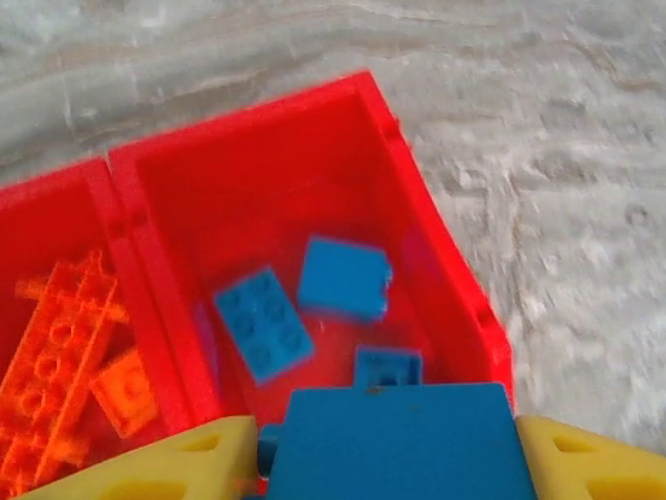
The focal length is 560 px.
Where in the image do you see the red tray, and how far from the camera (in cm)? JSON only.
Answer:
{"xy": [443, 263], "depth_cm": 22.5}

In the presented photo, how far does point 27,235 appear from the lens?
0.250 metres

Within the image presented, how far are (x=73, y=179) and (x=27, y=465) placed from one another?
5.01 inches

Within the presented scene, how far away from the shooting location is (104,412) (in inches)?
10.86

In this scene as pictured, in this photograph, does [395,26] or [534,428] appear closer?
[534,428]

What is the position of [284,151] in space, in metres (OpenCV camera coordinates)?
(-0.023, -0.047, 0.269)

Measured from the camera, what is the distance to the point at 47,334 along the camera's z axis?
0.896 feet

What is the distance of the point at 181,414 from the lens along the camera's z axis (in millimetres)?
206

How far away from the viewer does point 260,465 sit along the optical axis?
0.092m

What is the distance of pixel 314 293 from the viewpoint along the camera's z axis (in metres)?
0.265

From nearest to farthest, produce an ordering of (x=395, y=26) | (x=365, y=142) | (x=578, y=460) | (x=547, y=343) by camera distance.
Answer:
1. (x=578, y=460)
2. (x=365, y=142)
3. (x=547, y=343)
4. (x=395, y=26)

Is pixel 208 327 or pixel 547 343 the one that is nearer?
pixel 208 327

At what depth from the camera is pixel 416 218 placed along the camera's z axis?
0.765 ft

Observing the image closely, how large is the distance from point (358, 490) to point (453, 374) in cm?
20.0

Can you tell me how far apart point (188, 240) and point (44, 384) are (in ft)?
0.304

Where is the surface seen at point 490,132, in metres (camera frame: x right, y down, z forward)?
(0.096, -0.071, 0.331)

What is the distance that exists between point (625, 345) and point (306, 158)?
20.0 centimetres

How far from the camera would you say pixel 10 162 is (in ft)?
1.059
